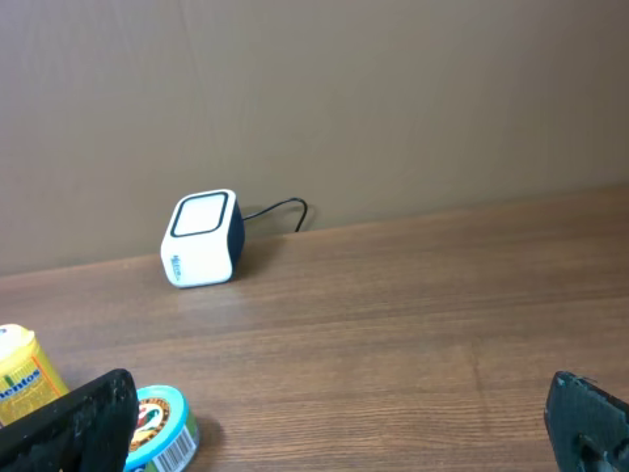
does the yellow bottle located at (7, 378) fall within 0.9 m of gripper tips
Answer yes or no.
Yes.

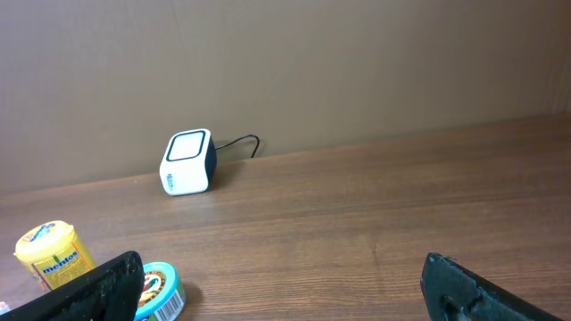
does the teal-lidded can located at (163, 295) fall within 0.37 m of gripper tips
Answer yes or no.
Yes.

